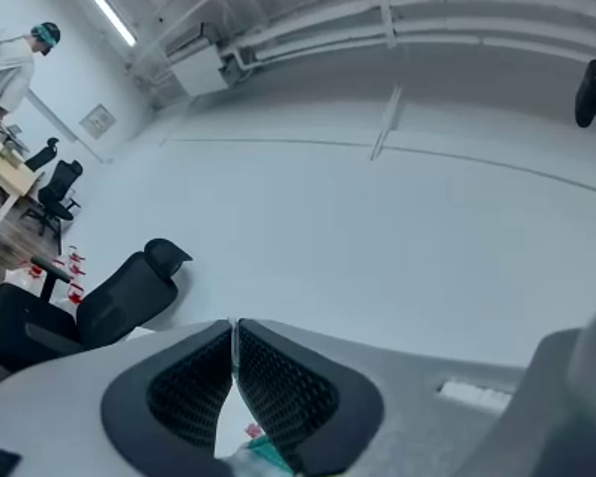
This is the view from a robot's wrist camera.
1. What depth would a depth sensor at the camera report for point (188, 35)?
approximately 1.72 m
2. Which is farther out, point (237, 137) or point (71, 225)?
point (71, 225)
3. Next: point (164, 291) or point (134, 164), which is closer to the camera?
point (164, 291)
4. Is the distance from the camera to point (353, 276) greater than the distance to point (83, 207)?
nope
